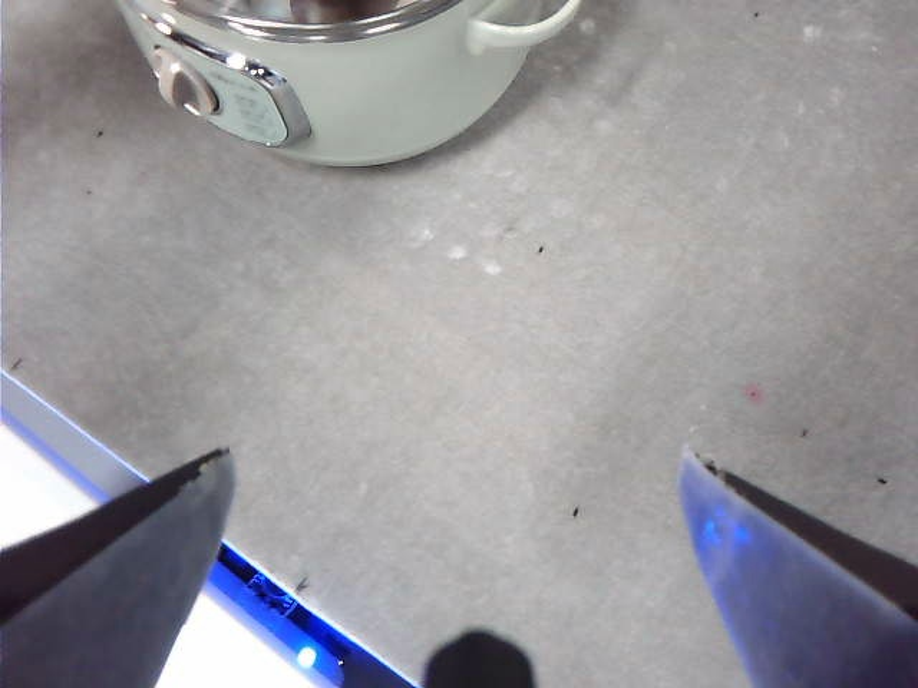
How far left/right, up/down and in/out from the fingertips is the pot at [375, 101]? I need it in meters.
left: 0.051 metres, then up: 0.067 metres, then forward: 0.258 metres
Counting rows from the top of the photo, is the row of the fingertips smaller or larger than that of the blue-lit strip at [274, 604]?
smaller
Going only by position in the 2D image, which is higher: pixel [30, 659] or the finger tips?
the finger tips
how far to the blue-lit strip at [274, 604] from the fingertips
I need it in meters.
0.080 metres
